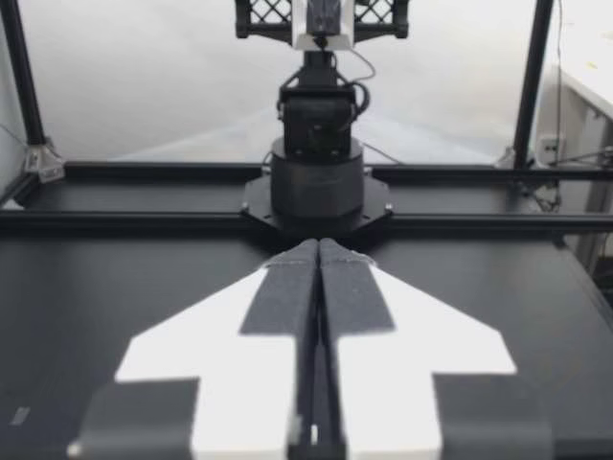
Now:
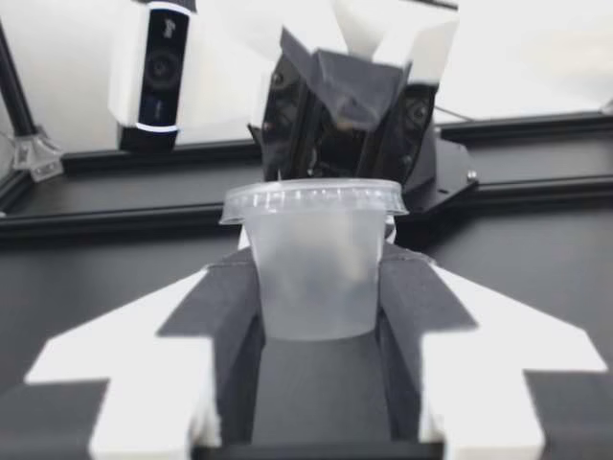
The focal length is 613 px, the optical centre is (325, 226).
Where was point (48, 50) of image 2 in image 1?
[58, 75]
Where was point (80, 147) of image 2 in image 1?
[75, 156]
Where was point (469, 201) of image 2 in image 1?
[385, 227]
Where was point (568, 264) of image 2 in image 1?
[446, 275]
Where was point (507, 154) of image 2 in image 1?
[419, 193]
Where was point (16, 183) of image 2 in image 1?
[28, 183]
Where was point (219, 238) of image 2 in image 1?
[196, 239]
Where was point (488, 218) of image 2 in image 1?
[397, 239]
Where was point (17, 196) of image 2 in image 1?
[27, 194]
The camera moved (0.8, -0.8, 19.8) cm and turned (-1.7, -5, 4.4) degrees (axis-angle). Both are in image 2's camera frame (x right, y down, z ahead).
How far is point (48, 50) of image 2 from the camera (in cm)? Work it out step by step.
Same point in image 1: (58, 75)
Lens distortion: small
With the camera's turn undone = (58, 75) rotated by (1.7, 5, -4.4) degrees = (107, 79)
Disparity in x = 107 - 48 = 59 px
Pixels from centre = 107 - 325 = -218 px
Depth = (focal length * move right - pixels from centre * move ahead) / disparity = (613 * 0.8 - (-218) * 19.8) / 59 = (490.4 - (-4316.4)) / 59 = 4806.8 / 59 = 81.5 cm
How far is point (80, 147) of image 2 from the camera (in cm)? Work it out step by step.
Same point in image 1: (75, 156)
Lens distortion: small
With the camera's turn undone = (75, 156) rotated by (1.7, 5, -4.4) degrees = (130, 157)
Disparity in x = 130 - 80 = 50 px
Pixels from centre = 130 - 325 = -195 px
Depth = (focal length * move right - pixels from centre * move ahead) / disparity = (613 * 0.8 - (-195) * 19.8) / 50 = (490.4 - (-3861)) / 50 = 4351.4 / 50 = 87.0 cm
